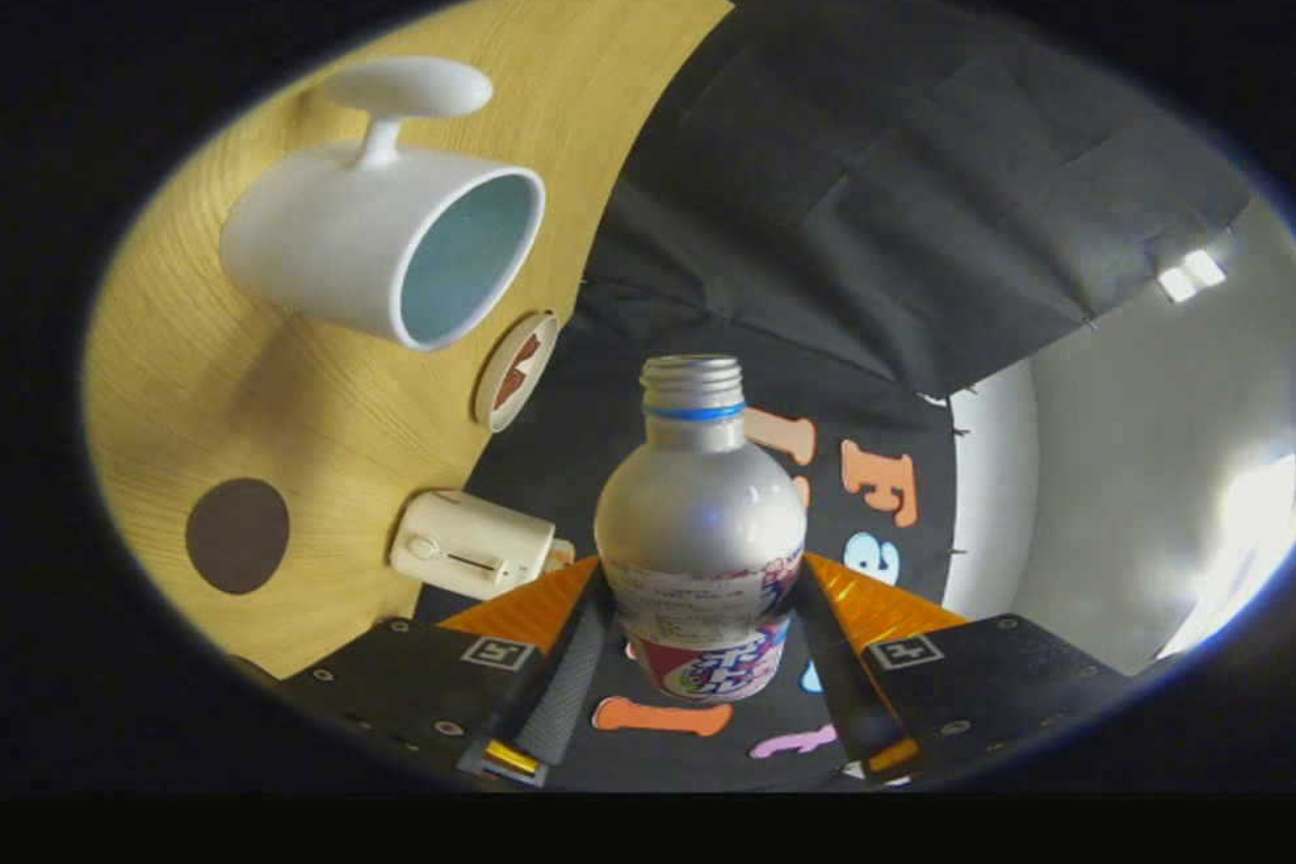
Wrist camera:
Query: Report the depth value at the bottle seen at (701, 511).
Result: ~102 millimetres
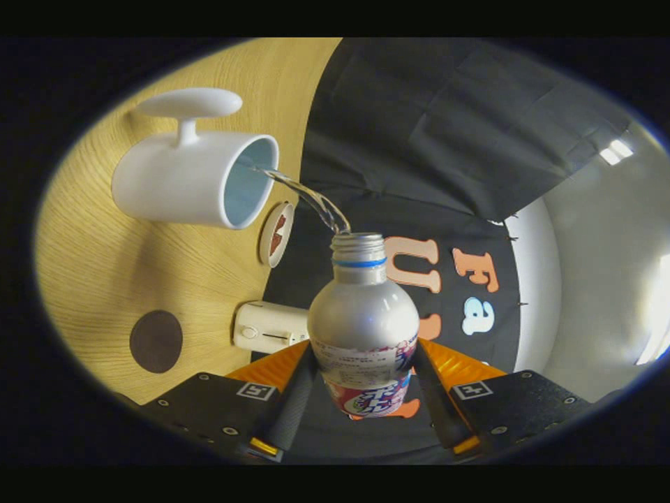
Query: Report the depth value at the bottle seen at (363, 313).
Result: ~103 millimetres
